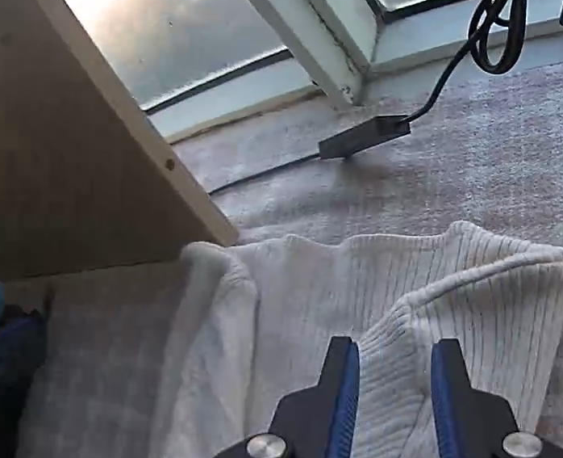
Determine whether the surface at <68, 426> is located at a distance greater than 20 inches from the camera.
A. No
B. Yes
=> A
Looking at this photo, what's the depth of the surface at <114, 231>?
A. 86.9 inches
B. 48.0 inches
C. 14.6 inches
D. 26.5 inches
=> C
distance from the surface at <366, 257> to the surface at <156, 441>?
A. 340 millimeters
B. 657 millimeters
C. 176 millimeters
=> C
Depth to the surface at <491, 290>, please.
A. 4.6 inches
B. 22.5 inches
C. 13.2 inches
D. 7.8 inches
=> D
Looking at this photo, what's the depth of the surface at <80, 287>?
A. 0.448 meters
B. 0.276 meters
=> A
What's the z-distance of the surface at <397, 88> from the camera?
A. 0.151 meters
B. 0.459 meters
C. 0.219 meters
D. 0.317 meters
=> D
